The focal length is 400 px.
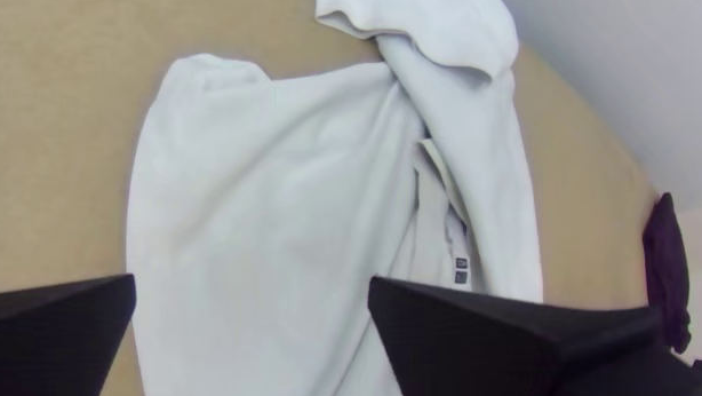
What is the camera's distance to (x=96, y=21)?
199mm

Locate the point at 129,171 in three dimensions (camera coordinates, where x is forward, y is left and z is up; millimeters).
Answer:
(198, 125, 15)

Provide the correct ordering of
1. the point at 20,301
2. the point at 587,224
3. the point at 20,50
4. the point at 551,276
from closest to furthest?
the point at 20,301, the point at 20,50, the point at 551,276, the point at 587,224

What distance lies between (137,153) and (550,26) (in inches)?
19.65

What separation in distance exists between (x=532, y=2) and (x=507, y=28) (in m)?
0.15

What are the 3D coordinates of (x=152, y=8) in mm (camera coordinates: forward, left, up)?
(220, 128, 130)

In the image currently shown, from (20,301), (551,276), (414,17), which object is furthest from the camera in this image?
(551,276)

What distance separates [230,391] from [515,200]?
0.28m

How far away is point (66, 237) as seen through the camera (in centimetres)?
17.4

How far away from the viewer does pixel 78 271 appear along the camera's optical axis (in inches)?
6.87

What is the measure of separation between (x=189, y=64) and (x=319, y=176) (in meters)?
0.11

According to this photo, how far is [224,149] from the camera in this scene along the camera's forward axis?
0.747ft

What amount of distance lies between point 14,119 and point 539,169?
45.5 cm

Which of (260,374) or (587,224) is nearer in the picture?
(260,374)

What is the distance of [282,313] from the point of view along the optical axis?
22.8 centimetres

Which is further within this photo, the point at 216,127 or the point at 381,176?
the point at 381,176

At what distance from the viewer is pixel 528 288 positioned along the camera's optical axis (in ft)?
1.11

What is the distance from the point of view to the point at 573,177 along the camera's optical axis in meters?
0.43

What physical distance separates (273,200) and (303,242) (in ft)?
0.10

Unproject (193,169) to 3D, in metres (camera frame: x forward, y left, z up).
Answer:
(0.216, 0.091, 0.016)

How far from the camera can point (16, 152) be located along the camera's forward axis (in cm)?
16.4

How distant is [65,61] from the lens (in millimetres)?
186

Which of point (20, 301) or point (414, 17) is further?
point (414, 17)
